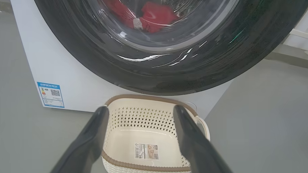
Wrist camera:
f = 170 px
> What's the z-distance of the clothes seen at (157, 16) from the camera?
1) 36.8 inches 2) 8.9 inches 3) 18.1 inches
3) 18.1 inches
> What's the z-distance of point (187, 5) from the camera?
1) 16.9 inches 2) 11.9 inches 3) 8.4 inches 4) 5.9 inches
1) 16.9 inches
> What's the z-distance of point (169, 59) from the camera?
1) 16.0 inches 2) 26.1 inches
1) 16.0 inches
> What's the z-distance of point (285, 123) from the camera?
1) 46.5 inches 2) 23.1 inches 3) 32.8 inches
3) 32.8 inches
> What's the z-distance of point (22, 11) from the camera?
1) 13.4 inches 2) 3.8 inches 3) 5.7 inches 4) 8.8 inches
1) 13.4 inches
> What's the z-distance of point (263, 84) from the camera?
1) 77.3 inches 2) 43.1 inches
2) 43.1 inches
